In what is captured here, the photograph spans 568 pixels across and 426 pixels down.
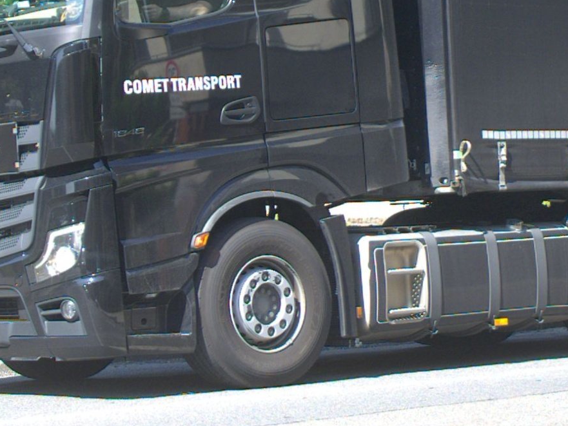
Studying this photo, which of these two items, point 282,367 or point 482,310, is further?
point 482,310

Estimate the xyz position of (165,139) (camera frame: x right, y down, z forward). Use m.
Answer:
(-0.70, -0.43, 13.06)

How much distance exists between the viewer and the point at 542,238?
1496 centimetres

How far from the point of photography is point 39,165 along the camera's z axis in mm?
13617

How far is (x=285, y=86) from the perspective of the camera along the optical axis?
13.6 meters

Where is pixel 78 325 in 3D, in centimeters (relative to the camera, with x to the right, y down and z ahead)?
(-125, 67, 1338)

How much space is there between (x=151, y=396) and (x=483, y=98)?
3.19m

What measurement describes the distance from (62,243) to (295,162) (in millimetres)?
1515

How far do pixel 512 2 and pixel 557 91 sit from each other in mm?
674

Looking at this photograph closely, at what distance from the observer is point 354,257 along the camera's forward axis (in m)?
13.8

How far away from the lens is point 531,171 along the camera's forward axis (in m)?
15.0

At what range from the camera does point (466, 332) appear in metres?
14.6

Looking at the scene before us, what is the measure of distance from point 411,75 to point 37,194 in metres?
2.58

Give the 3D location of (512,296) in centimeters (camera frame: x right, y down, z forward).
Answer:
(152, 55, 1479)

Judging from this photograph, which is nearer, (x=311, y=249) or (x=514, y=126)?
(x=311, y=249)

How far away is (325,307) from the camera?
1372 centimetres

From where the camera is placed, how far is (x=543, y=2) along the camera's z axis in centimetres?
1501

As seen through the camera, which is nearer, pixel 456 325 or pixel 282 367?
pixel 282 367

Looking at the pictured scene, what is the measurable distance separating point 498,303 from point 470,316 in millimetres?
363

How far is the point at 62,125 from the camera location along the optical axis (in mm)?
13350

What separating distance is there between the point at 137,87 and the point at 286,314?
5.58 feet
